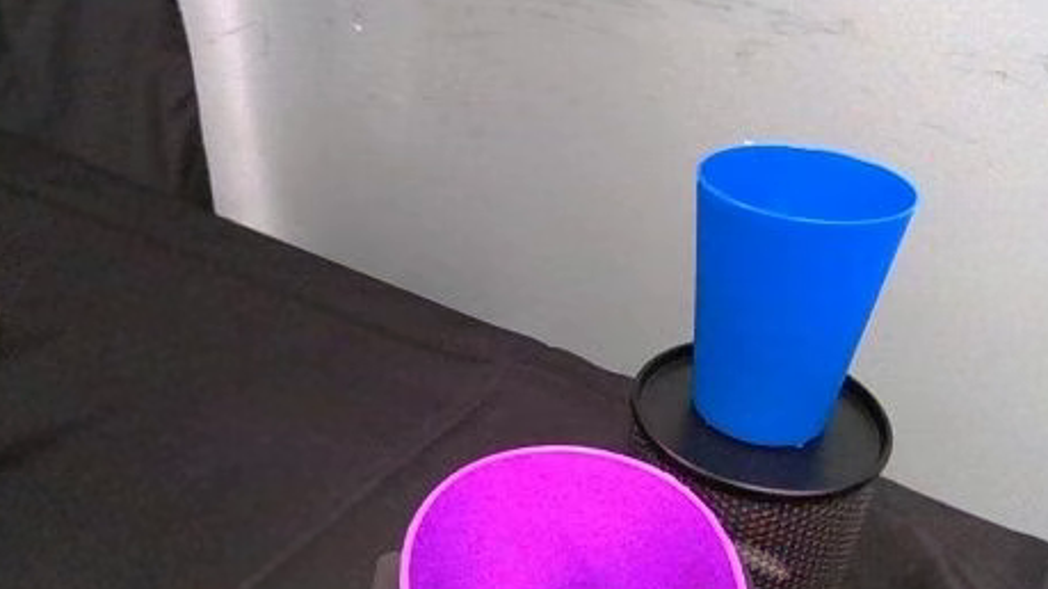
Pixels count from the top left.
please estimate depth for the blue cup
Reply in plain English.
Answer: The blue cup is at a depth of 0.238 m.
Looking at the blue cup, how wide is it? Reply in plain English.
Answer: The width across the blue cup works out to 0.050 m.
How long is the blue cup physically? Reply in plain English.
Answer: At its longest, the blue cup measures roughly 0.095 m.
